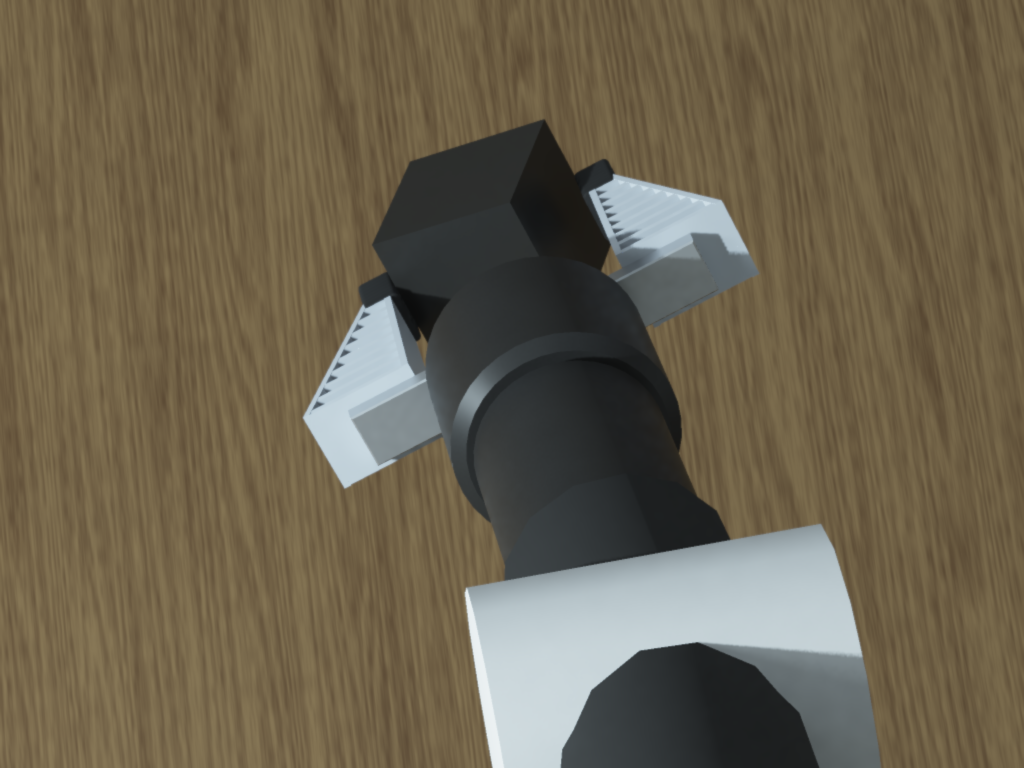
the spot at (x=221, y=738) behind the spot at (x=429, y=400) (depth) (metres) ... 1.1
the spot at (x=80, y=674) observed depth (metres) ... 2.2
distance camera to the spot at (x=6, y=704) (metres) ... 2.2
line length the spot at (x=6, y=704) to the cube at (x=483, y=217) (metres) ... 1.1
d(the spot at (x=664, y=609), the spot at (x=221, y=738)) (metres) ... 1.3
the spot at (x=429, y=400)–the spot at (x=80, y=674) distance (metres) ... 1.1
